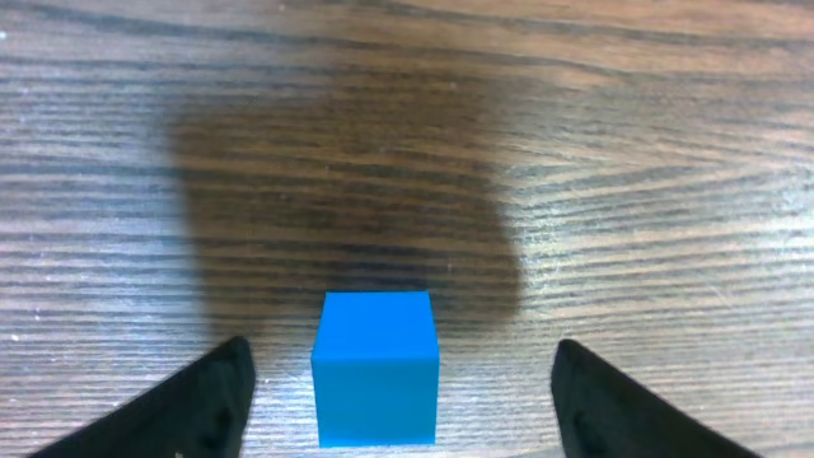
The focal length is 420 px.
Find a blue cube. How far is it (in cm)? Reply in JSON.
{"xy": [377, 367], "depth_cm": 8.3}
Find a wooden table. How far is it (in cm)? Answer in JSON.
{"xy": [662, 152], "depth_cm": 9.8}
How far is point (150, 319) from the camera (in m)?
0.106
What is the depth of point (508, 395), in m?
0.088
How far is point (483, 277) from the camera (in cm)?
10.7
